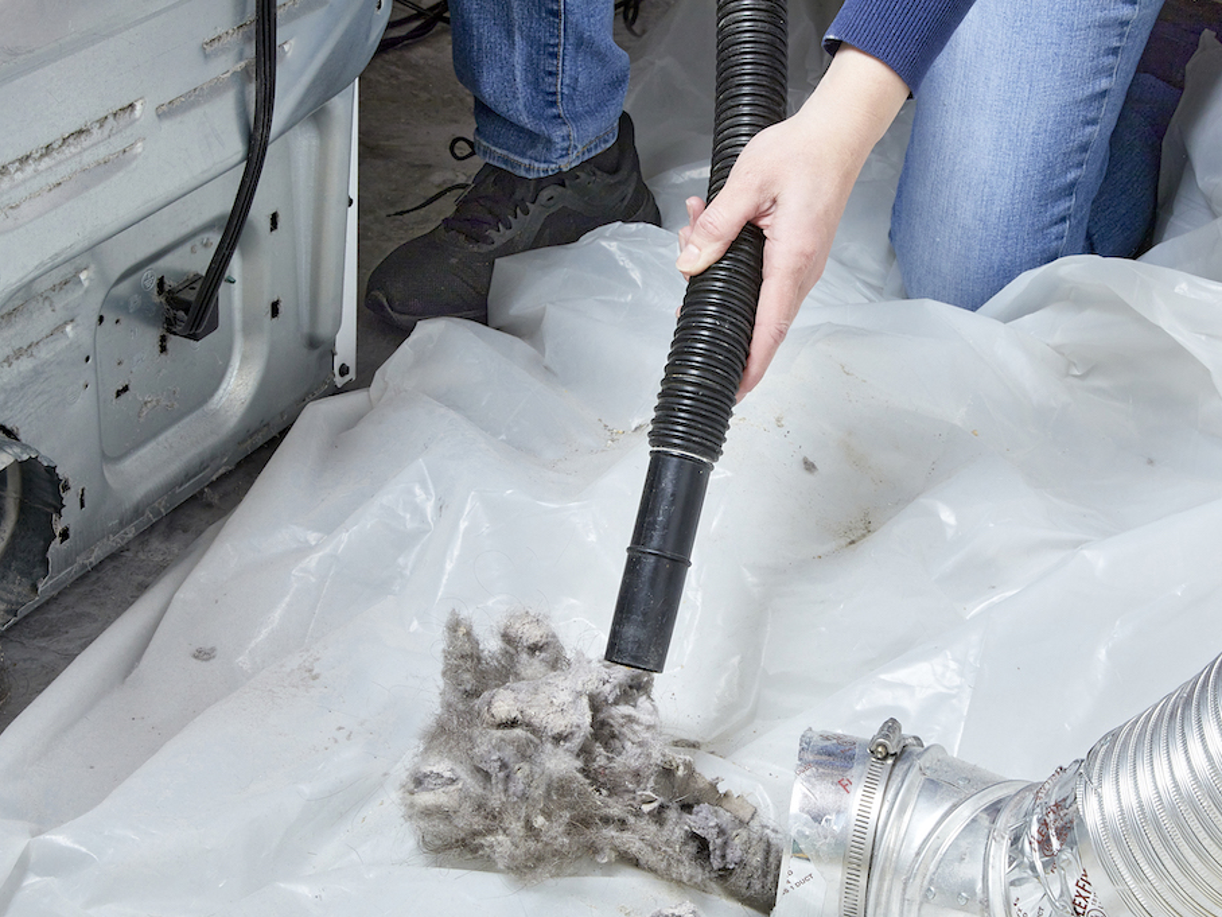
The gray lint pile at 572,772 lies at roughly 862 millimeters from the camera.
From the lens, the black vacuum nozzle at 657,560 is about 912 millimeters away.
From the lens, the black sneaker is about 1294 millimeters away.
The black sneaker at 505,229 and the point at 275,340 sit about 248 millimeters from each other.
